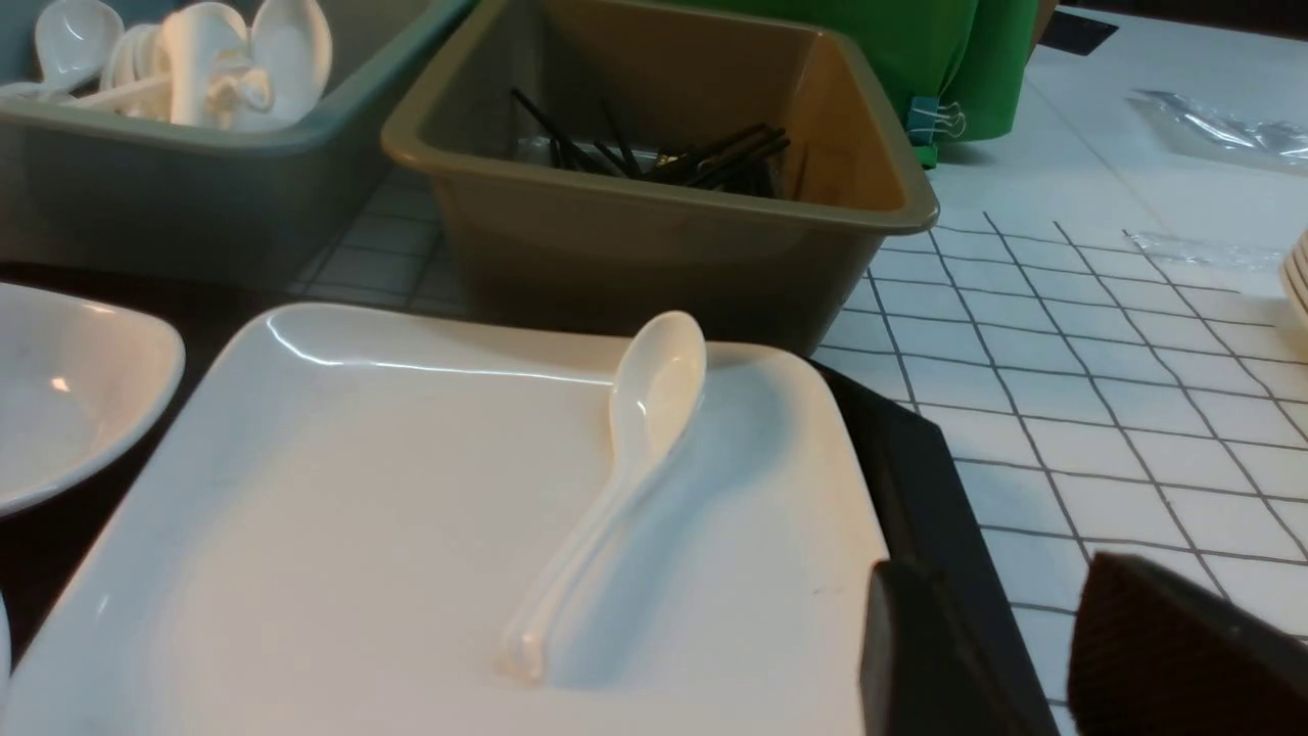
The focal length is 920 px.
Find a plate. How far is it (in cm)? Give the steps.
Position in the image: (409, 491)
Endpoints: (110, 519), (878, 519)
Apparent span = 878 - 110 = 768 px
True span ≈ 24.4 cm
Distance = focal length * true span / apparent span = 920 * 24.4 / 768 = 29.2 cm
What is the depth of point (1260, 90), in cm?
101.0
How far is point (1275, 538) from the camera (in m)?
0.383
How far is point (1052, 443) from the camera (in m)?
0.417
